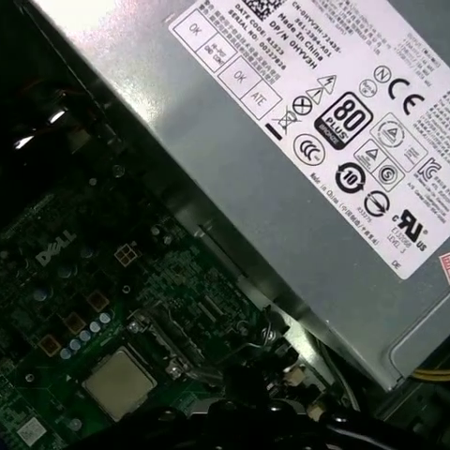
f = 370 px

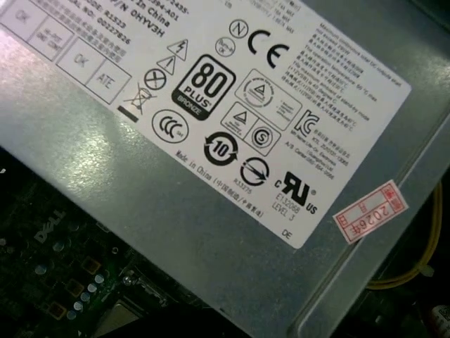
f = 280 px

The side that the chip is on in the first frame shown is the left.
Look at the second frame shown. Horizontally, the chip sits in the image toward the left.
